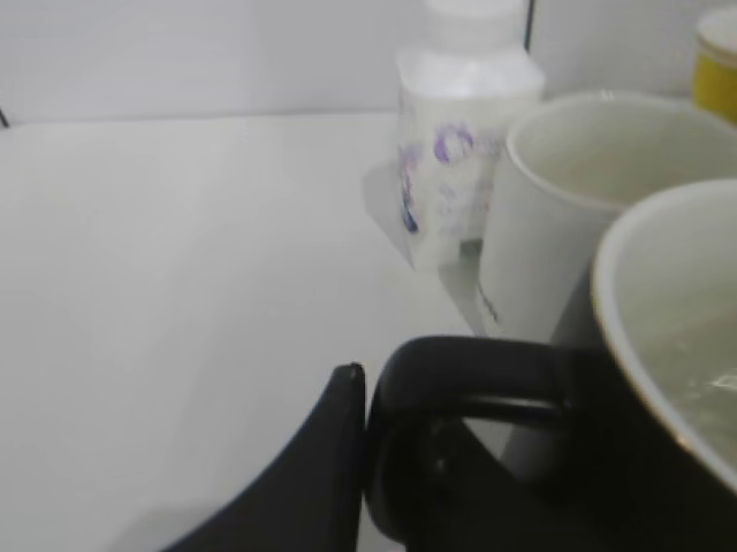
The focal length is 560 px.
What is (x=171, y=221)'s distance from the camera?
1.048ft

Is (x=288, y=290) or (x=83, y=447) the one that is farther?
(x=288, y=290)

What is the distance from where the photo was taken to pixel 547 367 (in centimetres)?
8.9

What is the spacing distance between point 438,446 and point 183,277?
0.221 metres

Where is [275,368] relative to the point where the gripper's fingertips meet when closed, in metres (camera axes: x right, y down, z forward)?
(-0.041, 0.011, 0.112)

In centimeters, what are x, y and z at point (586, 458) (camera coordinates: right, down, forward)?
(3.3, 3.0, 8.6)

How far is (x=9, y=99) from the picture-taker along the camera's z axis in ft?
1.398

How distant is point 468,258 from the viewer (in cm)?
27.1

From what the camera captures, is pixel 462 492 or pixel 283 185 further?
pixel 283 185

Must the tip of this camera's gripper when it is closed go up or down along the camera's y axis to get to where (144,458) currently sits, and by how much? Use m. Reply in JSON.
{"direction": "down", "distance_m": 0.037}

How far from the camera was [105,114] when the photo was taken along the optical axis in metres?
0.429

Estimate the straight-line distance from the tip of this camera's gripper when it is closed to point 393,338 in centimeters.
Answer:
12.1

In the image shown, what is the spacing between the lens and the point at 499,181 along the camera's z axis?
20.5 cm

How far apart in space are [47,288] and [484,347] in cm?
25.9

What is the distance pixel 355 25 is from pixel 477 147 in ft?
0.634

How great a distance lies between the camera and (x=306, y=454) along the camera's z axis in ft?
0.271

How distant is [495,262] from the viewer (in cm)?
21.3

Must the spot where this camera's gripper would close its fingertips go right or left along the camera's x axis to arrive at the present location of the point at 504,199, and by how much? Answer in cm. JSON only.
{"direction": "right", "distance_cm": 4.5}

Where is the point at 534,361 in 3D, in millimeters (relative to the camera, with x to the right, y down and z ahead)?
(26, 17, 90)

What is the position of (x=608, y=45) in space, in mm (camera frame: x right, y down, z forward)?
(161, -142, 385)

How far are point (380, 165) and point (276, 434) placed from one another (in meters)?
0.195

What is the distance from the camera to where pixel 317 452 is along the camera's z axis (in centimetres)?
8.3

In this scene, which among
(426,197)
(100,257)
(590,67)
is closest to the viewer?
(426,197)

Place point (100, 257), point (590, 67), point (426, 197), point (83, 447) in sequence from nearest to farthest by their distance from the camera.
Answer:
point (83, 447) → point (426, 197) → point (100, 257) → point (590, 67)

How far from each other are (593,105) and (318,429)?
0.585ft

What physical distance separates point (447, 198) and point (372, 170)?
110 mm

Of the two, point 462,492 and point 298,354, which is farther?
point 298,354
